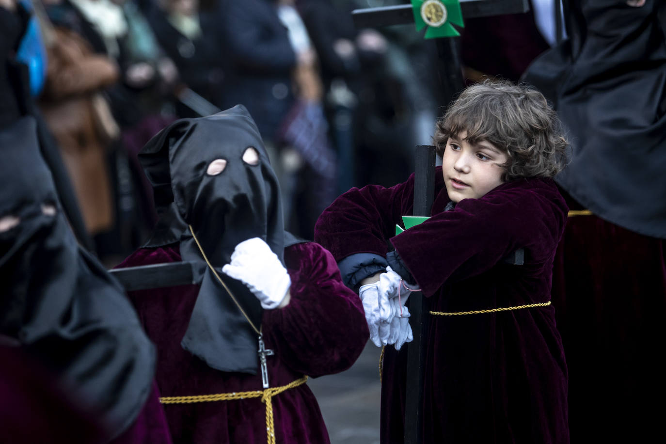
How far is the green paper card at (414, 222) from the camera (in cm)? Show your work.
Edge pixels: (395, 234), (430, 217)
Actual span ≈ 11.0 cm
Span in the image = √((430 − 395)² + (234 − 217)²) = 39 px
Focal length ≈ 1670 px
Depth = focal length × actual span / span in the image = 1670 × 11.0 / 39 = 471.0 cm
